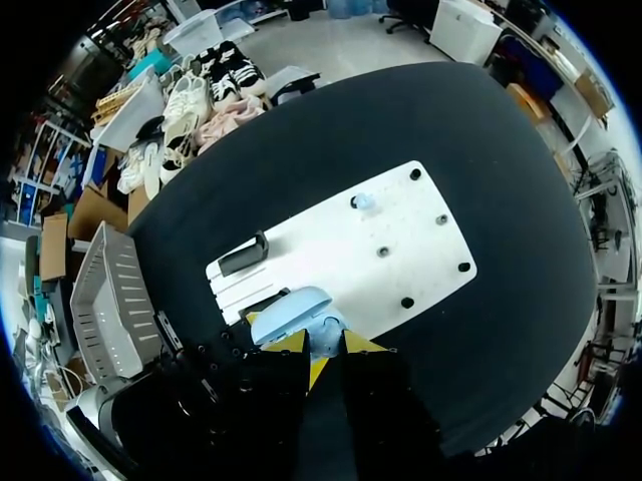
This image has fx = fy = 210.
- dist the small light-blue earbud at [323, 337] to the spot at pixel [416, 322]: 157 millimeters
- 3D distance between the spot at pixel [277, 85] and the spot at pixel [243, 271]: 1470 millimeters
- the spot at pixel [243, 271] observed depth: 233 millimeters
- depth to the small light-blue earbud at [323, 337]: 105 millimeters
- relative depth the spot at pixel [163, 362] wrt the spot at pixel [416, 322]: -119 millimeters
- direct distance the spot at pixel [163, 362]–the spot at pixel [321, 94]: 370 millimeters
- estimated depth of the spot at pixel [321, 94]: 259 millimeters
